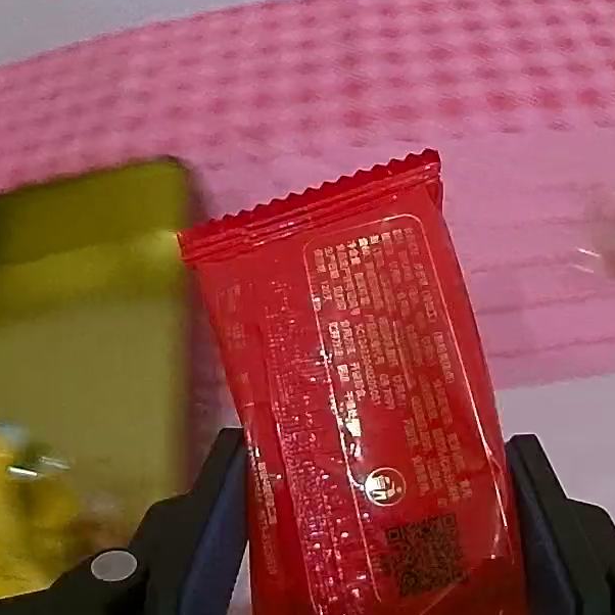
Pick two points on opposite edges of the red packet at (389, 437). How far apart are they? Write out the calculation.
Real span ≈ 4.3 cm
Edge pixels: (250, 463), (496, 418)
Span in pixels = √((496 − 250)² + (463 − 418)²) = 250 px
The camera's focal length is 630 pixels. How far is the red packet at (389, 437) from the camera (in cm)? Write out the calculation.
Distance from the camera = focal length × real span / span in pixels = 630 × 4.3 / 250 = 10.8 cm
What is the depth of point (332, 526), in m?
0.099
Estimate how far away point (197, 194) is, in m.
0.233
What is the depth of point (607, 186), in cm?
27.2
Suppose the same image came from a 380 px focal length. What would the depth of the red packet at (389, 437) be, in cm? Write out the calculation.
Distance from the camera = focal length × real span / span in pixels = 380 × 4.3 / 250 = 6.5 cm
